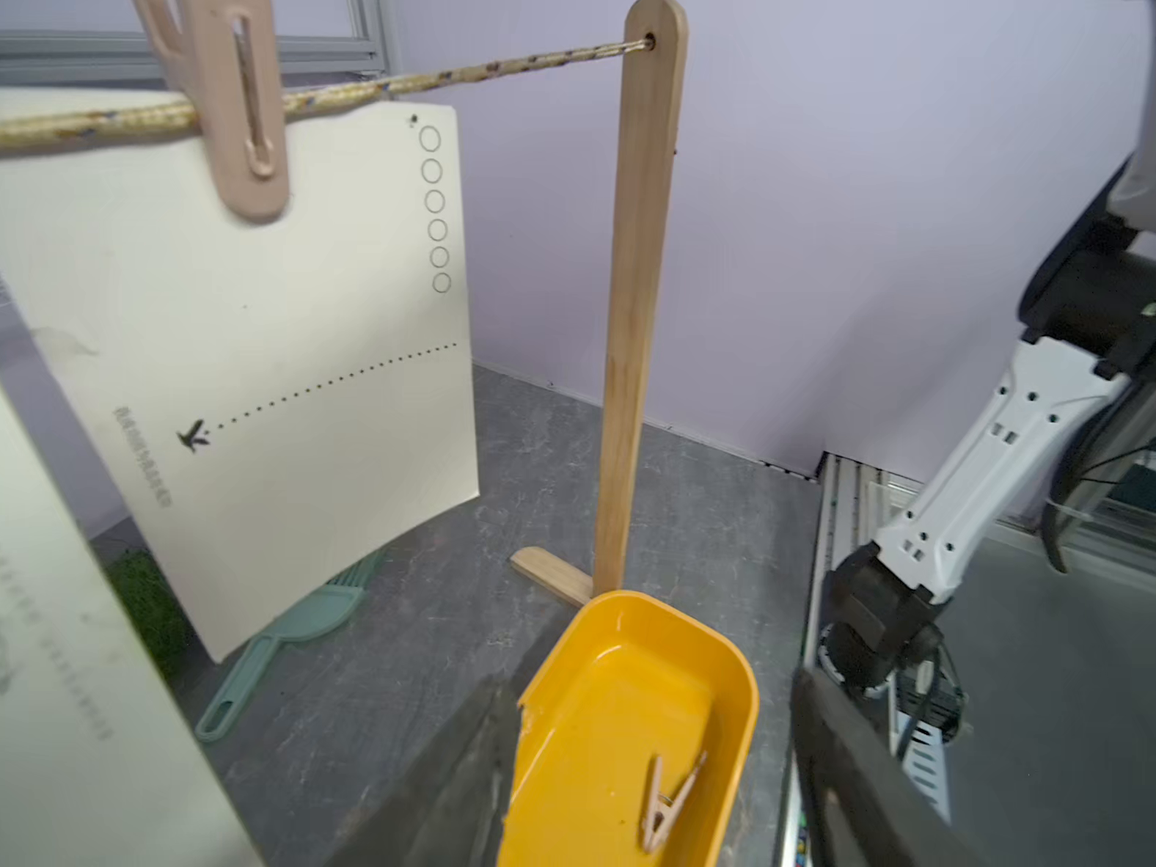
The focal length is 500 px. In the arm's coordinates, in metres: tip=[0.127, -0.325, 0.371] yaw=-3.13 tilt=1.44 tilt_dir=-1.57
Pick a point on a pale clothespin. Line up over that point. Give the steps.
Pale clothespin: pixel (216, 55)
Where the gripper would land: below the picture
Gap right in the picture ≈ -0.096 m
Gap up in the picture ≈ 0.071 m
Picture right, in the arm's axes = (cos(yaw), sin(yaw)) = (cos(-3.13), sin(-3.13)) = (-1.000, -0.012)
Picture up, in the arm's axes = (-sin(yaw), cos(yaw)) = (0.012, -1.000)
Move = gap right × picture right + gap up × picture up = -0.096 × (-1.000, -0.012) + 0.071 × (0.012, -1.000) = (0.097, -0.070) m
Target = tip + move = (0.127, -0.325) + (0.097, -0.070) = (0.224, -0.395) m
Distance to move = √(0.097² + (-0.070)²) = 0.120 m
Lined up before the move (within 0.02 m)? 0.120 ≥ 0.02, so no
